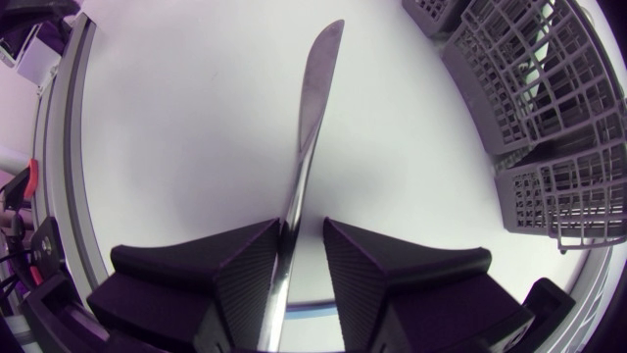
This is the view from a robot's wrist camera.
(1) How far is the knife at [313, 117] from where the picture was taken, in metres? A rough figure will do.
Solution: Roughly 0.12 metres from the viewpoint.
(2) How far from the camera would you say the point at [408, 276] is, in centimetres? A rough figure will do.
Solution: Estimated at 4 centimetres.
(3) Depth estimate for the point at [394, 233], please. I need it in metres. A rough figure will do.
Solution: 0.11 metres.
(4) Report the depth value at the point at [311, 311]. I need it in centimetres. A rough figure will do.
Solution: Roughly 11 centimetres.
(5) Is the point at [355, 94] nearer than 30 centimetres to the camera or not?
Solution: Yes.
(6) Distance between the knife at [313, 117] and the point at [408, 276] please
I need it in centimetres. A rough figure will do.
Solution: The distance is about 10 centimetres.
